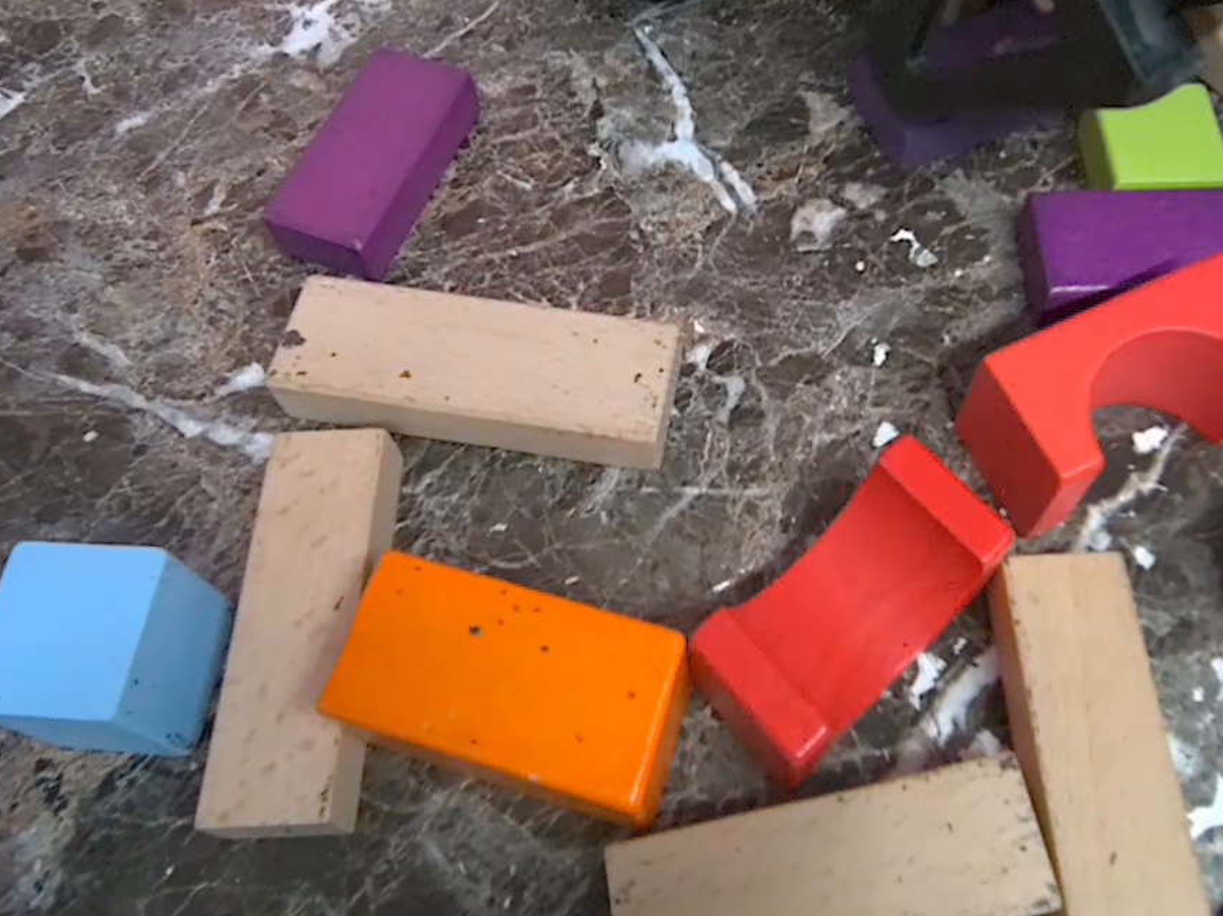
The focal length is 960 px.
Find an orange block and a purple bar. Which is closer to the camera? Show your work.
Orange block: pixel (501, 679), depth ~ 16.6 cm
Purple bar: pixel (348, 204), depth ~ 23.5 cm
Comparison: 16.6 < 23.5
Answer: orange block
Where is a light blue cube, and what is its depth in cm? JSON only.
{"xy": [102, 644], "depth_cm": 16.9}
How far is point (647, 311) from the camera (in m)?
0.24
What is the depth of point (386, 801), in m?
0.18
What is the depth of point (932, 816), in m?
0.17
